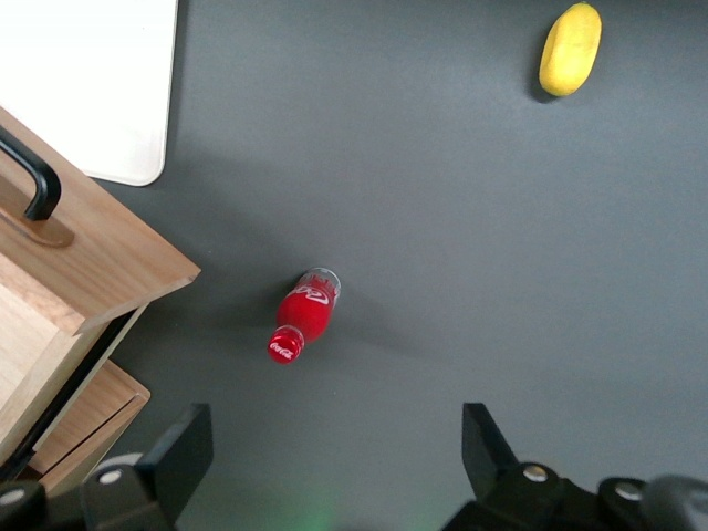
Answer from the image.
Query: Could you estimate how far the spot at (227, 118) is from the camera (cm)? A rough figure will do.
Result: 50
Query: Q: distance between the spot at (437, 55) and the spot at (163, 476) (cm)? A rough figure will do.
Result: 48
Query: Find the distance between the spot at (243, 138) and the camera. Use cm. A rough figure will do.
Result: 51
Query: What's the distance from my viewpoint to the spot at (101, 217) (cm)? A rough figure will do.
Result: 32
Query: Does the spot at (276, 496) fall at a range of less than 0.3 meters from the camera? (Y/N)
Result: N
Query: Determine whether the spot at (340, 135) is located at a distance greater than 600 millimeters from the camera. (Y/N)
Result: N
